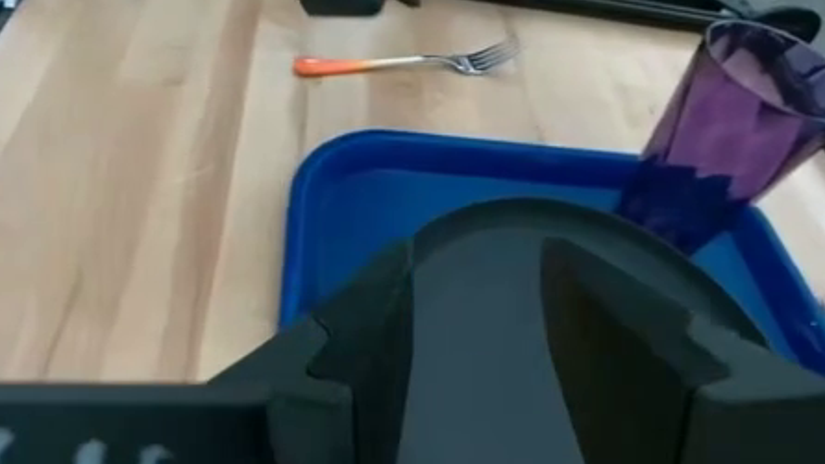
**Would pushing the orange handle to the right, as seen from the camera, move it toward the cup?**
yes

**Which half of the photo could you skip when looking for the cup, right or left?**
left

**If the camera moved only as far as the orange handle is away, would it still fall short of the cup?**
no

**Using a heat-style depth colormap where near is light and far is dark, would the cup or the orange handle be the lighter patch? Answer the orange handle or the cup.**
the cup

